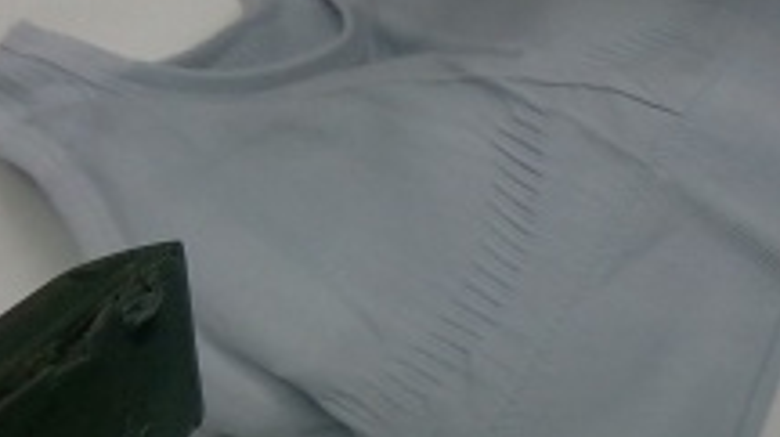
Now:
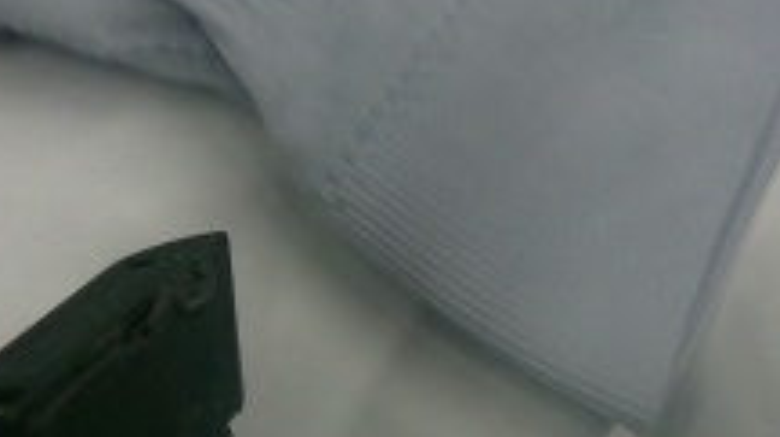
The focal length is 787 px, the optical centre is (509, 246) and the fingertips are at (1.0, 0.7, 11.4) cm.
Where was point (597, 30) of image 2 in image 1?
[599, 407]
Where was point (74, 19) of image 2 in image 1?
[275, 432]
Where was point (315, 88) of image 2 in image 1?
out of view
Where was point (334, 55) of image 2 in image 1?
out of view
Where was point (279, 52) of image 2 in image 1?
out of view
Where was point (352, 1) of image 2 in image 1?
[442, 409]
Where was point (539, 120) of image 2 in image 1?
out of view
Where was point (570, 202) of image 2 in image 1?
out of view
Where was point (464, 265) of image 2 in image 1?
out of view
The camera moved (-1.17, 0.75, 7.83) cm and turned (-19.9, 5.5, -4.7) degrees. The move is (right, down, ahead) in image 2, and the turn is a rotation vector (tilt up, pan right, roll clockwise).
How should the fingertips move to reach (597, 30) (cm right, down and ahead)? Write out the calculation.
In image 1: (599, 407)
Lens distortion: small
With the camera's turn undone = (599, 407) rotated by (19.9, -5.5, 4.7) degrees = (520, 134)
Shift in y = 134 − 30 = 104 px
Pixels from centre = 134 − 246 = -112 px
Depth = (focal length × move down − pixels from centre × move ahead) ÷ shift = (787 × 0.75 − (-112) × 7.83) ÷ 104 = (590.25 − (-876.96)) ÷ 104 = 1467.21 ÷ 104 = 14.1 cm
Right of the camera = (x − centre x) × depth ÷ focal length = (597 − 509) × 14.1 ÷ 787 = 1.6 cm
Down from the camera = (y − centre y) × depth ÷ focal length = (30 − 246) × 14.1 ÷ 787 = -3.9 cm
Offset = (right, down, depth) − fingertips = (1.6, -3.9, 14.1) − (1.0, 0.7, 11.4) = (0.6, -4.6, 2.7) cm
If I closed now, would that point be between the fingertips? no
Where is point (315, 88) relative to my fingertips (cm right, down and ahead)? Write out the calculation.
In image 1: out of view, so can't triangulate
Estimated depth ≈ 12.4 cm
Right of the camera = (x − centre x) × depth ÷ focal length = (315 − 509) × 12.4 ÷ 787 = -3.1 cm
Down from the camera = (y − centre y) × depth ÷ focal length = (88 − 246) × 12.4 ÷ 787 = -2.5 cm
Offset = (right, down, depth) − fingertips = (-3.1, -2.5, 12.4) − (1.0, 0.7, 11.4) = (-4.1, -3.2, 1.0) cm
If I closed now, would that point be between the fingertips? no
